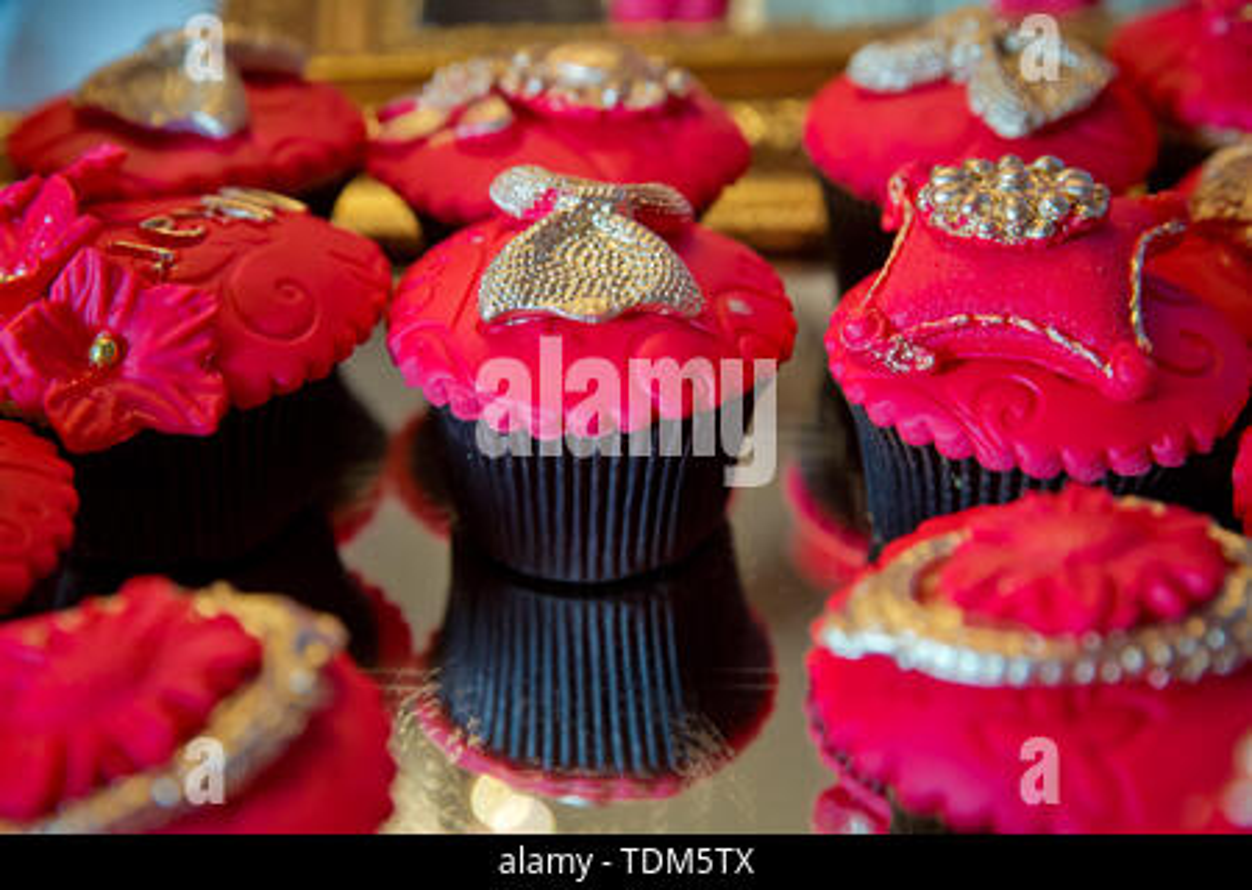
Operator: What's the grasp width for the cupcake seen at (591, 371) in metres?
Robot: 0.073
Operator: What's the as-the-crow-flies distance from the cupcake seen at (591, 371) to the pink fondant topping seen at (588, 351) in metres?
Robot: 0.004
Operator: how long is the jewel decoration seen at (532, 87) actually, not in the image
Give it in metres.
Robot: 0.065
Operator: Of the jewel decoration seen at (532, 87) and the red fondant flower seen at (1083, 563), which one is farther from the camera?
Robot: jewel decoration
Operator: Guess the length of the pink fondant topping seen at (588, 351). Give it in metres.
Robot: 0.073
Operator: Tell me the actual length of the dark cupcake liner seen at (975, 485). Give it in metres.
Robot: 0.067
